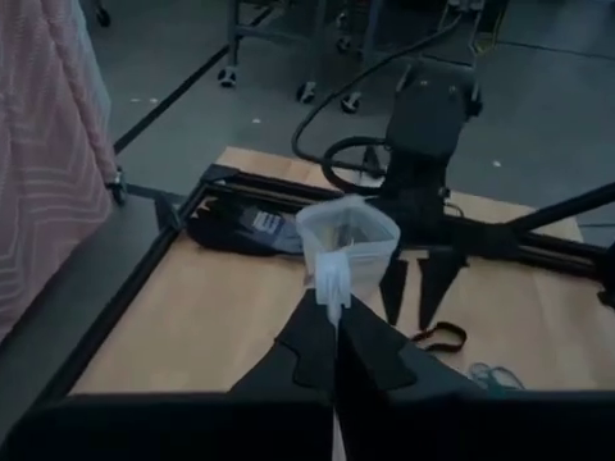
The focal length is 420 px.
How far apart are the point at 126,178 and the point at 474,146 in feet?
6.710

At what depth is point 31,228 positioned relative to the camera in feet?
3.980

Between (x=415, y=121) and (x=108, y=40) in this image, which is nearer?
(x=415, y=121)

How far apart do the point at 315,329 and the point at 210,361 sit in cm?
49.0

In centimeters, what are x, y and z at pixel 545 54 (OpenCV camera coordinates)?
(238.1, -176.9, 420.8)

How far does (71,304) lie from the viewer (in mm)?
1376

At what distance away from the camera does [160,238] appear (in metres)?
0.667

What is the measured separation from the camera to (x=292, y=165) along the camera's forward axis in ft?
2.909

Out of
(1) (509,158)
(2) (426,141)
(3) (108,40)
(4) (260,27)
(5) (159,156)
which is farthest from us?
(3) (108,40)

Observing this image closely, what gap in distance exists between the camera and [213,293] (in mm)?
610

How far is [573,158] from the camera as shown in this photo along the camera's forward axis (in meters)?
2.606

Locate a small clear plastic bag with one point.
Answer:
(347,237)

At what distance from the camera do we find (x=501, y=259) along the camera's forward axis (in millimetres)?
719

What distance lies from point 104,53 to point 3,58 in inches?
102.96

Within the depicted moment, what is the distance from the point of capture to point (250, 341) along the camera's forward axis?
558 millimetres

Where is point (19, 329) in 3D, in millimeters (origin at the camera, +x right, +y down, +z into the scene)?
(-914, 315, 1275)

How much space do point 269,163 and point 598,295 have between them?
0.645 metres

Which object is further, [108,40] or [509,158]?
[108,40]
